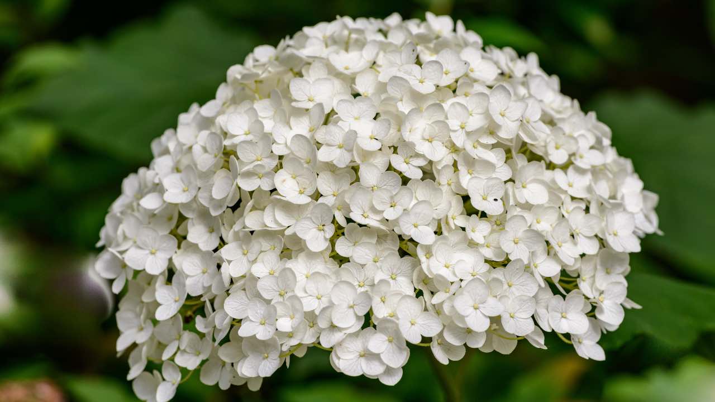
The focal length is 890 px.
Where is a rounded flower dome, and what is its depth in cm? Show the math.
Location: (370, 214)
Edges: (100, 257), (632, 172)
Span in pixels = √((632 - 100)² + (257 - 172)²) = 539 px
Actual span ≈ 15.8 cm
Distance from the camera = focal length × actual span / span in pixels = 890 × 15.8 / 539 = 26.1 cm
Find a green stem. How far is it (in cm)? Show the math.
Location: (446, 379)
Edges: (428, 349), (457, 401)
Span in pixels = √((457 - 428)² + (401 - 349)²) = 60 px
Actual span ≈ 2.1 cm
Distance from the camera = focal length × actual span / span in pixels = 890 × 2.1 / 60 = 31.1 cm
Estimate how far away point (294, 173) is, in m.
0.256
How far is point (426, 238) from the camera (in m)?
0.247
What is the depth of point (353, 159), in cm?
25.5
